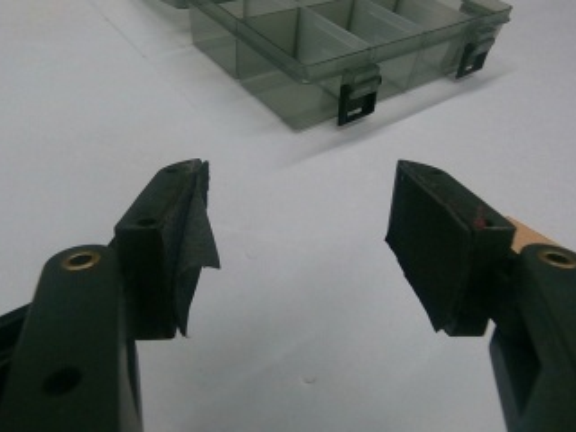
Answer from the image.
nearest to cam (point 254,283|point 429,139) ... Point 254,283
nearer the camera, point 355,229 or point 431,20 ... Point 355,229
point 162,326/point 269,33 farther from lens ... Point 269,33
distance camera to point 180,411 ... 12 cm
